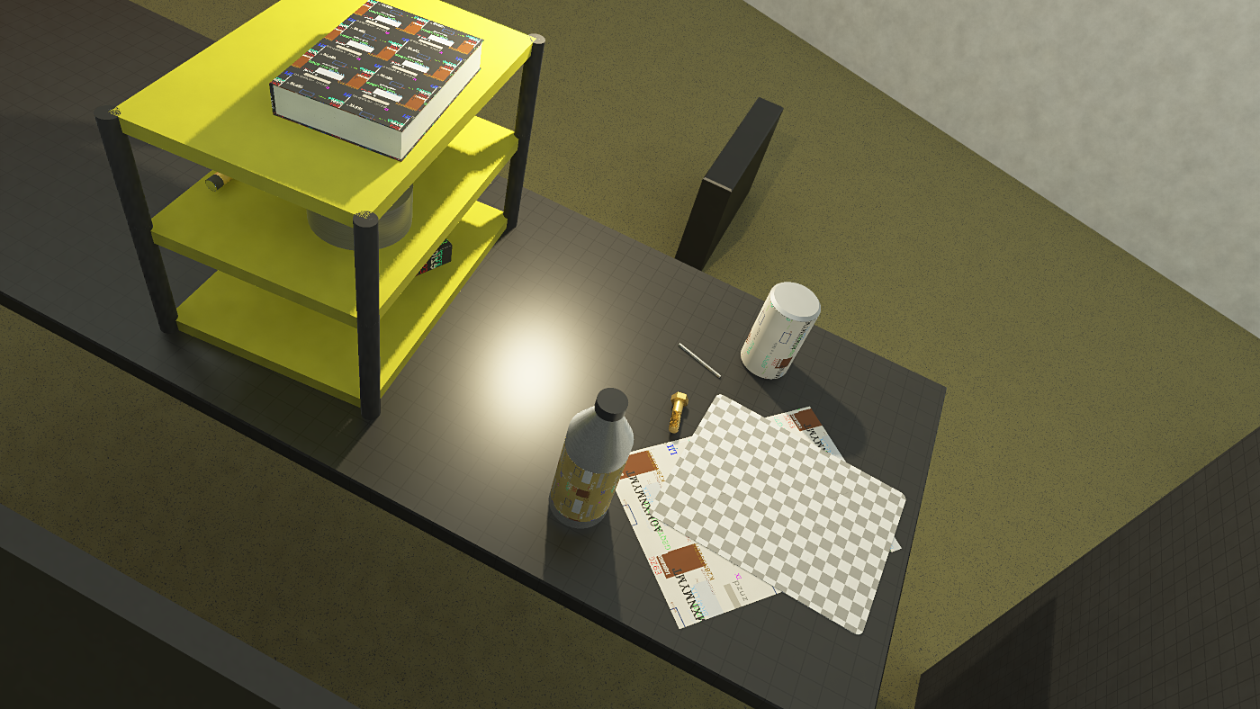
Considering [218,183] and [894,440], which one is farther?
[894,440]

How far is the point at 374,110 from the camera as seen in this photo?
0.76m

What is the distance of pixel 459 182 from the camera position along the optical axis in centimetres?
97.8

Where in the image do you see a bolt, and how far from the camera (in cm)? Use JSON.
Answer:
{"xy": [677, 410], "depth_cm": 100.6}

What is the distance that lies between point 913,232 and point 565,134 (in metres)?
1.13

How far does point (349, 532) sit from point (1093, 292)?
2.31 m

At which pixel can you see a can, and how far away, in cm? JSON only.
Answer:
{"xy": [780, 330], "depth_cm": 101.9}

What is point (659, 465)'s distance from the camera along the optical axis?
967 mm

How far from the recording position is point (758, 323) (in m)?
1.05

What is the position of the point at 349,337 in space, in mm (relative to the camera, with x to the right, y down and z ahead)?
(-325, -19, 967)

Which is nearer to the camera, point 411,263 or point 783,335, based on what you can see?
point 411,263

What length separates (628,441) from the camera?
0.81 m

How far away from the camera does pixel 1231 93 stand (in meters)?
2.43

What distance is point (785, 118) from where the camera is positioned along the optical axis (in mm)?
2898

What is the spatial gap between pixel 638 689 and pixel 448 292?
873 mm

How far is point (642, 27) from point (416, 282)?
2351 millimetres

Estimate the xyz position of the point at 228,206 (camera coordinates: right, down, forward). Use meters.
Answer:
(-0.421, -0.155, 0.874)

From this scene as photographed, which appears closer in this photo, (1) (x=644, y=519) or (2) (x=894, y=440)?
(1) (x=644, y=519)

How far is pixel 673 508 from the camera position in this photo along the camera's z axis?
932 millimetres
